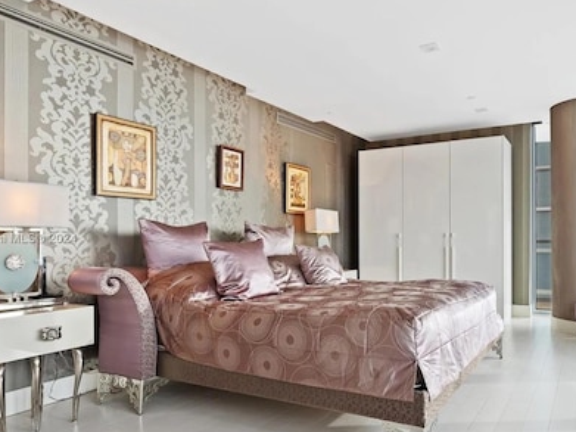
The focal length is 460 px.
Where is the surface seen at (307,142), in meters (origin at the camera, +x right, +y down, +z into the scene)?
(0.26, -0.91, 5.82)

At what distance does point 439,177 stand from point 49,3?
4.26m

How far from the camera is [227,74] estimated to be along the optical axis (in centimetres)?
422

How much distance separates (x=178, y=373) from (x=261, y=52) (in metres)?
2.42

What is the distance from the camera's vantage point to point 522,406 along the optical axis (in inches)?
102

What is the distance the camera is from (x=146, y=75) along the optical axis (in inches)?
154

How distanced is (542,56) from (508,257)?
260 cm

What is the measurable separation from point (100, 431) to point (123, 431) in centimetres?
12

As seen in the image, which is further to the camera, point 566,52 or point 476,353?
point 566,52

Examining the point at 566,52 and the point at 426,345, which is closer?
the point at 426,345

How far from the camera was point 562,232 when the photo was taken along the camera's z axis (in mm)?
4655

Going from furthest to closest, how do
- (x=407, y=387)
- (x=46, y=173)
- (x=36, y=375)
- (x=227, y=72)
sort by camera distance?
(x=227, y=72), (x=46, y=173), (x=36, y=375), (x=407, y=387)

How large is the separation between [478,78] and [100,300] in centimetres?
355

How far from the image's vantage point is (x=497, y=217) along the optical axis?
524 cm

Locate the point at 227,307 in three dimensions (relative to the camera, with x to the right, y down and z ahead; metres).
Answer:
(-0.34, 0.54, 2.81)

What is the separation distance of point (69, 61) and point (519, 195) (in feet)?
16.5

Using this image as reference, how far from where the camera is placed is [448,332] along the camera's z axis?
2419 mm

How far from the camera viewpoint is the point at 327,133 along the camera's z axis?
6.22m

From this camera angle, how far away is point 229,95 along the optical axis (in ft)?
15.2

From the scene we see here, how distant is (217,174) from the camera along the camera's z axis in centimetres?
451

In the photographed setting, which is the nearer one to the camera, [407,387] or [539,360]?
[407,387]

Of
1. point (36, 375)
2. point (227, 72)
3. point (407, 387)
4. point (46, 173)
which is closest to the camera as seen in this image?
point (407, 387)

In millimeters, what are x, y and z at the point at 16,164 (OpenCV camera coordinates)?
(-1618, -305, 3140)
